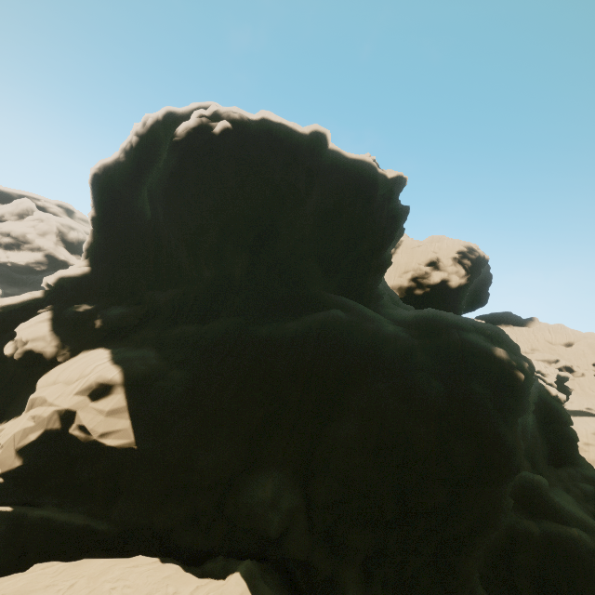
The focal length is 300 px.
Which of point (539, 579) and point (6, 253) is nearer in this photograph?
point (539, 579)

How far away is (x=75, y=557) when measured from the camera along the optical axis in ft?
60.8

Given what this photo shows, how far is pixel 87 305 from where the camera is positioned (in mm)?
26703

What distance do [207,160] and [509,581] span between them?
40.3 metres

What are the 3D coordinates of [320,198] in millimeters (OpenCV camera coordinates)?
(2596, -11284, 33906)

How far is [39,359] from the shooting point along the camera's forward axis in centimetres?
2350

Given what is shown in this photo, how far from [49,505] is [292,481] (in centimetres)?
1524

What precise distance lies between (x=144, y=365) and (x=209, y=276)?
12.4 meters

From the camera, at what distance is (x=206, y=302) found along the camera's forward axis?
99.7ft

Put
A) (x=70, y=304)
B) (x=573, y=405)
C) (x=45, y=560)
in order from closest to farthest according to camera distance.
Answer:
(x=45, y=560), (x=70, y=304), (x=573, y=405)

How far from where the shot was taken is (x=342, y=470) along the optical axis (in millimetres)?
19906

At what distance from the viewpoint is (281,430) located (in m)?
23.7

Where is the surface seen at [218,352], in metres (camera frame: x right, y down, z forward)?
(-6.95, 4.90, 26.33)

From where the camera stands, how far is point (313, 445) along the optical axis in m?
23.0

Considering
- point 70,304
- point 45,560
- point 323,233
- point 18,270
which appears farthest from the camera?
point 18,270

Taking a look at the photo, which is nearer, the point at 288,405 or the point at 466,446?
the point at 466,446

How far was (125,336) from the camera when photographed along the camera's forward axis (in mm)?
27141

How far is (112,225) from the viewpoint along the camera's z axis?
28.9 metres

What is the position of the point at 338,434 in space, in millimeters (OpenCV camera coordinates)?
(3055, 10126, 21969)

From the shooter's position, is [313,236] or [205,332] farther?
[313,236]

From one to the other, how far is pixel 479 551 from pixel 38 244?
317ft

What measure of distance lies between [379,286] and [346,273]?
762 centimetres

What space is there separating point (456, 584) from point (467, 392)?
12.0 metres
